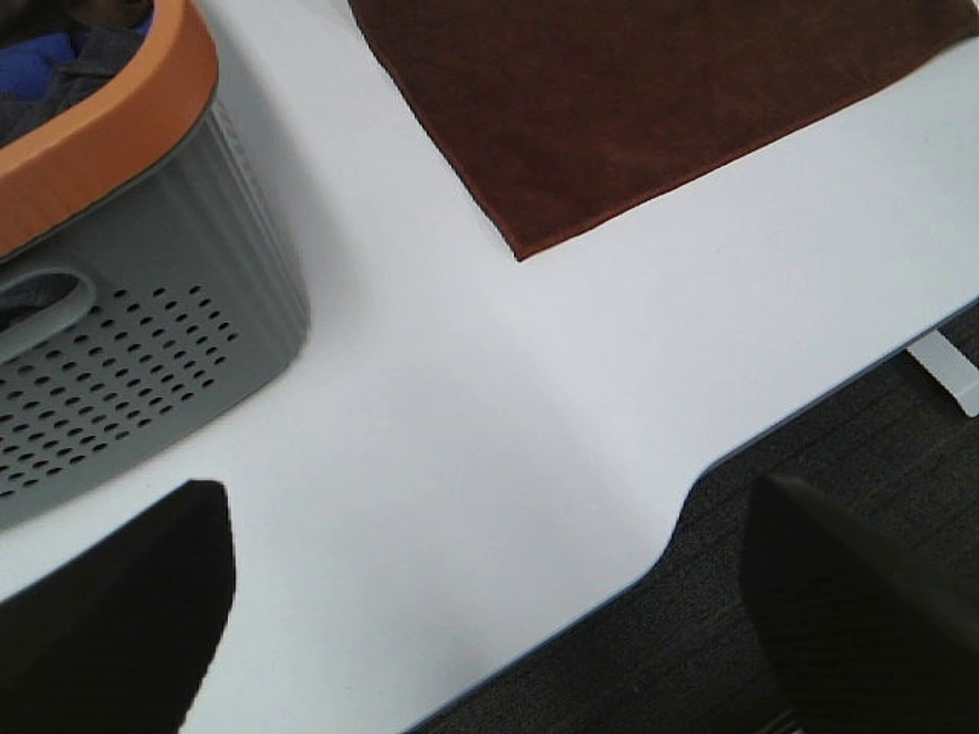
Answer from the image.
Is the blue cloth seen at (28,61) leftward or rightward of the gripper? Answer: left
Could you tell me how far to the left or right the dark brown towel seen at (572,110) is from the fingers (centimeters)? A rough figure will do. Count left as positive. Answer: -6
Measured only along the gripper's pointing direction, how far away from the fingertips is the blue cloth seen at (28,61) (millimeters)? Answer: 330
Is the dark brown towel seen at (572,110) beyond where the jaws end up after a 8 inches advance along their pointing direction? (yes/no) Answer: Yes
